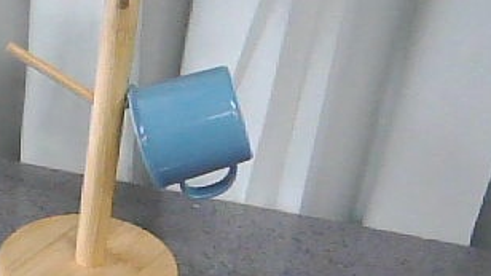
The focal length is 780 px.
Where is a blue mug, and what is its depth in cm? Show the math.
Pixel: (187, 118)
Opposite edges: (140, 149), (244, 125)
Size in pixels = √((244 - 140)² + (149 - 125)²) = 107 px
Real size ≈ 6.8 cm
Distance = focal length × real size / size in pixels = 780 × 6.8 / 107 = 49.6 cm
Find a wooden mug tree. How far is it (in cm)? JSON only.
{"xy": [85, 270], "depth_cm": 55.6}
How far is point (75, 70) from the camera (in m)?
0.68
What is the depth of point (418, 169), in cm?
67.0
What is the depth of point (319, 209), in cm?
71.3
